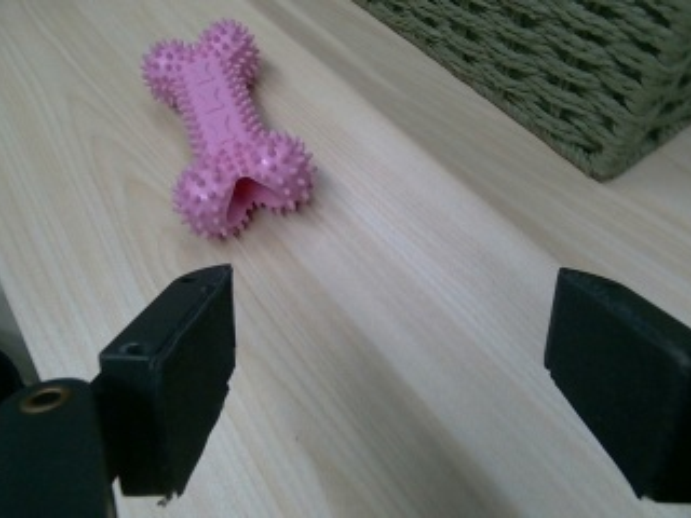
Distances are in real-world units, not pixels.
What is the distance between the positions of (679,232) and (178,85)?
0.721 feet

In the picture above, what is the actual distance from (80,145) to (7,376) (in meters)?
0.16

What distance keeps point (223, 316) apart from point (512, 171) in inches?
6.06

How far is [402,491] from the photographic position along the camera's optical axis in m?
0.14

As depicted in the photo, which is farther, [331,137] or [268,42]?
[268,42]

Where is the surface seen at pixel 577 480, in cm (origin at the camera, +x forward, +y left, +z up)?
(14.1, -7.0, -6.7)

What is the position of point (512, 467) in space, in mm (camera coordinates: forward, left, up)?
(145, -52, -64)

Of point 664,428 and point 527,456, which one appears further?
point 527,456

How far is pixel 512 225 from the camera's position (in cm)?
18.7

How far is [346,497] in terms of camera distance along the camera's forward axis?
5.74 inches

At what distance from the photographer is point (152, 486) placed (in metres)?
0.07

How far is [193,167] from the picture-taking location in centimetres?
18.6

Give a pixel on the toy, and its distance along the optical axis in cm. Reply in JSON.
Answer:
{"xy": [223, 126], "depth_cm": 19.5}

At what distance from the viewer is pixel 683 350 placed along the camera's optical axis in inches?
2.60

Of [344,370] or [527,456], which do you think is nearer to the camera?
[527,456]

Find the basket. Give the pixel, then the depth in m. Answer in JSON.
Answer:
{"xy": [601, 74], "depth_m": 0.165}

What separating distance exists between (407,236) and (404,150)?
0.05m

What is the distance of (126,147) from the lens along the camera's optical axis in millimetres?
235

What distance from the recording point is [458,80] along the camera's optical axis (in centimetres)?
23.1
